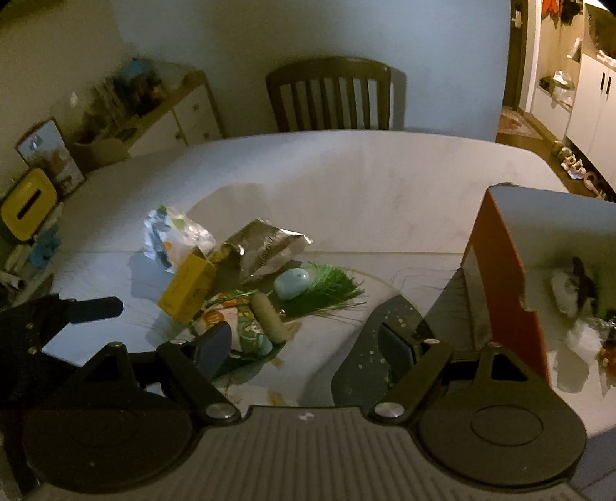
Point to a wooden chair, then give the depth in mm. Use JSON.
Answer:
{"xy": [331, 96], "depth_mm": 945}

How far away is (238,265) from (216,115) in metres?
1.048

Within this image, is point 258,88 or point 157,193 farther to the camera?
point 258,88

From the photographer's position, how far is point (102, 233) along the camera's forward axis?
16.47 inches

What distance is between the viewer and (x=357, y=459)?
1.58 inches

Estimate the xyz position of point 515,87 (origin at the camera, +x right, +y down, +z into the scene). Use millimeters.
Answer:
(2029, -1643, 1862)

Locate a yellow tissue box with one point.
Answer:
(27, 204)

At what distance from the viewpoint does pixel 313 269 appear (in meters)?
0.304

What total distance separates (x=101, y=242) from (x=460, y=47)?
1.249 m

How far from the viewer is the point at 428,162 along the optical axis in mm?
402

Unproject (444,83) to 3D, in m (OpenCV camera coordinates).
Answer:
(0.544, -0.683, 0.883)

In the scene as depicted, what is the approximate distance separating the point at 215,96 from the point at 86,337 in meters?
1.081

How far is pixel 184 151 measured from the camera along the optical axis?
0.544m

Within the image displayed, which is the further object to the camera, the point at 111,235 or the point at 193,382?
the point at 111,235

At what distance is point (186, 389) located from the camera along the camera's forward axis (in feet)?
0.205

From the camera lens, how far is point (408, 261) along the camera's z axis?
0.296 m

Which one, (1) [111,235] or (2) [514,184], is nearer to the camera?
(2) [514,184]

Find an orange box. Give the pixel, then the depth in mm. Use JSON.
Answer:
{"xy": [501, 270], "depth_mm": 179}

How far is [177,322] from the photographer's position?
28.5 centimetres

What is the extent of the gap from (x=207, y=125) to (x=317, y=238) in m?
0.961

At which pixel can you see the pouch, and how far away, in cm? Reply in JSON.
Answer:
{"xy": [241, 332], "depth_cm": 22.9}
